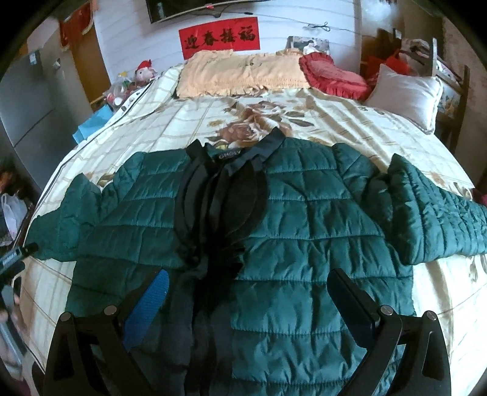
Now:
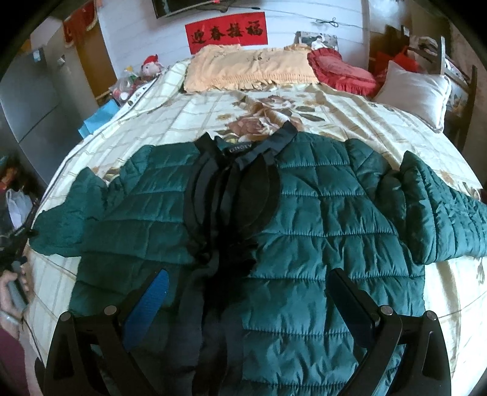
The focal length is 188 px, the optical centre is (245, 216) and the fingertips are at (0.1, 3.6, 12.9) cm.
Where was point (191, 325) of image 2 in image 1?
[182, 326]
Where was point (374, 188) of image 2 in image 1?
[360, 191]
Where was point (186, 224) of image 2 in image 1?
[176, 229]
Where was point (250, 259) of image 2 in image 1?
[238, 262]
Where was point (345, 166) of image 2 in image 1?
[332, 171]
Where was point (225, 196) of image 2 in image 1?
[214, 202]
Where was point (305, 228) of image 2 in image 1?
[292, 232]
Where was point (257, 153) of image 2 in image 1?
[246, 159]
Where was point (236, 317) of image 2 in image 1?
[225, 317]
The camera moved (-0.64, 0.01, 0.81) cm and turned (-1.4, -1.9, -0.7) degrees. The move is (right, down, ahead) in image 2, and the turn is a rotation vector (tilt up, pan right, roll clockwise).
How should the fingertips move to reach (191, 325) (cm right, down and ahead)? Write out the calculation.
Same point in image 1: (182, 326)
Lens distortion: too large to triangulate
Depth by eye ≈ 13.9 cm
Right of the camera ≈ -4.7 cm
Down from the camera ≈ 9.5 cm
From the fingertips = (right, down, depth) − fingertips = (-4.7, 9.5, 13.9) − (0.1, 3.6, 12.9) = (-4.8, 5.9, 1.0) cm
If I closed now, would that point be between the fingertips? no
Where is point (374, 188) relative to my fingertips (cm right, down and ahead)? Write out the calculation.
Same point in image 1: (360, 191)
Lens distortion: too large to triangulate
Depth by eye ≈ 19.4 cm
Right of the camera ≈ 16.2 cm
Down from the camera ≈ -3.5 cm
From the fingertips = (right, down, depth) − fingertips = (16.2, -3.5, 19.4) − (0.1, 3.6, 12.9) = (16.1, -7.1, 6.5) cm
If I closed now, would that point be between the fingertips? no
